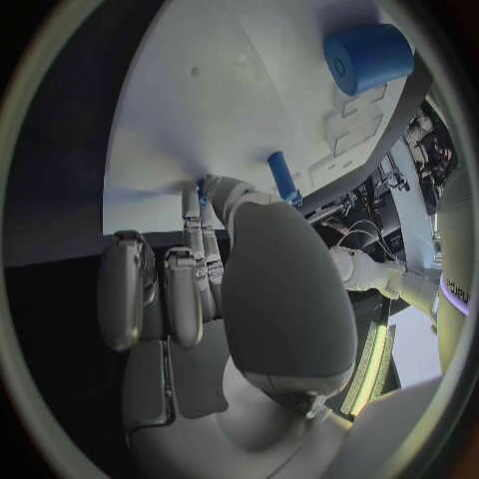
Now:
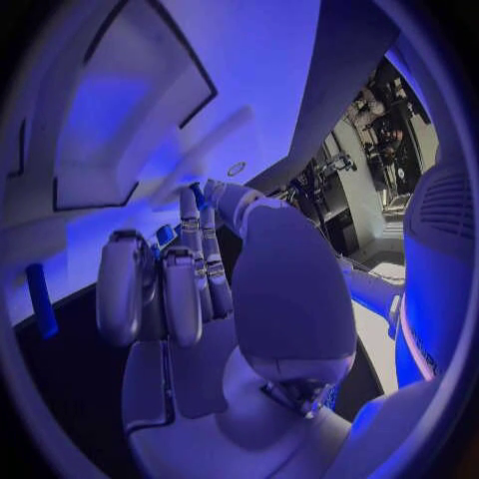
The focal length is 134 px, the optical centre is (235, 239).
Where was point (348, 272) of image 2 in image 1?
[400, 273]
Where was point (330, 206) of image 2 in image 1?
[384, 223]
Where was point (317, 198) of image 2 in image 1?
[377, 208]
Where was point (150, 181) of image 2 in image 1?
[326, 154]
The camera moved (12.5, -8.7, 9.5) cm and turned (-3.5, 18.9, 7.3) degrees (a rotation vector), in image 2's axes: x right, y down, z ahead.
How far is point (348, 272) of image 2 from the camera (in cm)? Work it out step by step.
Match in image 1: (400, 273)
Lens distortion: too large to triangulate
Estimated depth ≈ 36.8 cm
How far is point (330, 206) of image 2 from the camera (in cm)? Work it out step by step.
Match in image 1: (384, 223)
Lens distortion: too large to triangulate
Estimated depth ≈ 118.4 cm
